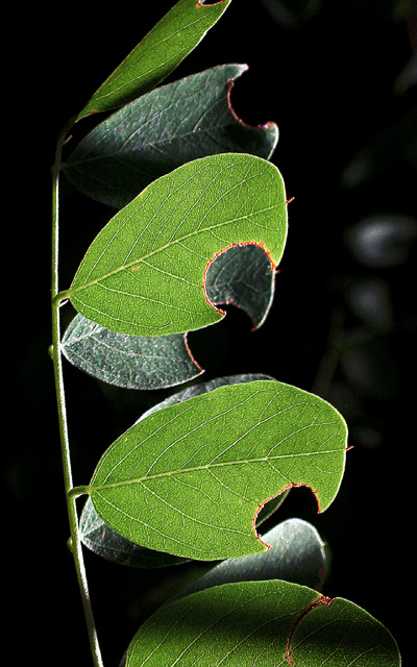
> Could you estimate how far the leaf blade at pixel column 262, row 631 is from the camera?
A: 15 cm
B: 10 cm
C: 22 cm
A
> At what distance from the camera does point column 137, row 237 appear?
A: 9 cm
B: 45 cm
C: 15 cm
D: 26 cm
C
> the depth at point column 301, row 402?
A: 14 cm
B: 7 cm
C: 31 cm
D: 3 cm
A
> Give me the depth of point column 99, row 302.
A: 16 cm
B: 3 cm
C: 7 cm
D: 34 cm
A
> Point column 109, row 355 is how far from the camera?
A: 11 cm
B: 18 cm
B
